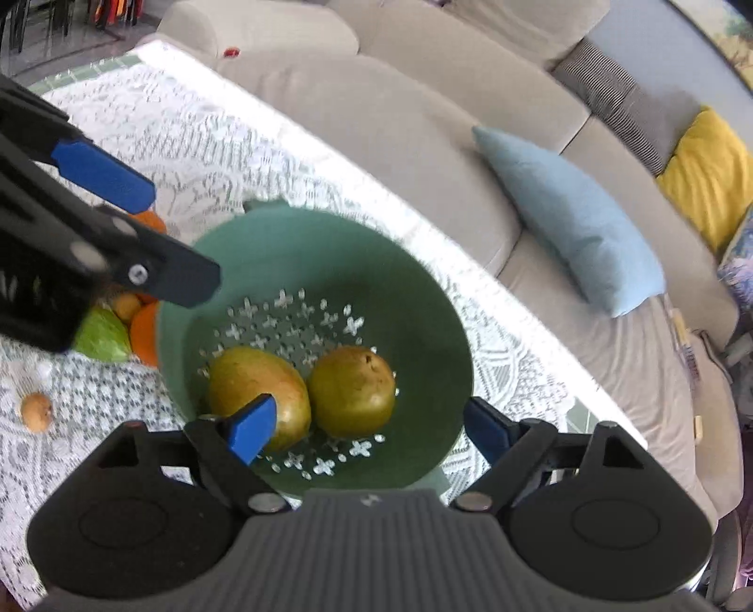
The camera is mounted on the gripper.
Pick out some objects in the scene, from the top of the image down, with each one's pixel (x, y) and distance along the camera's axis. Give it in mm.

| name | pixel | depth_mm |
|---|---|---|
| beige sofa | [400, 88] | 739 |
| striped gray pillow | [611, 92] | 753 |
| orange fruit | [149, 218] | 237 |
| light blue pillow | [615, 269] | 473 |
| green colander | [298, 285] | 292 |
| orange fruit | [142, 329] | 202 |
| green lime | [101, 336] | 182 |

